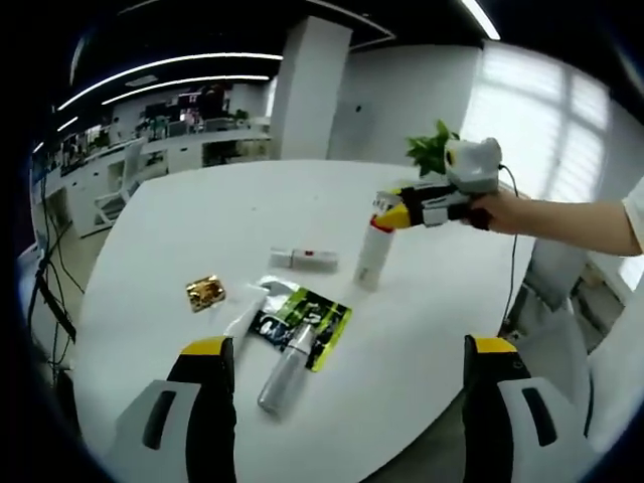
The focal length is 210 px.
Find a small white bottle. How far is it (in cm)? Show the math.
Position in the image: (378, 236)
Edges: (361, 249), (385, 257)
Size in the image = √((385 - 361)² + (257 - 249)²) = 25 px
Real size ≈ 4.0 cm
Distance from the camera = focal length · real size / size in the image = 210 · 4.0 / 25 = 33.6 cm
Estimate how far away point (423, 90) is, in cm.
198.4
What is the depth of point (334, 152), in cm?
340.5
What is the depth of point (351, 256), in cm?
44.7
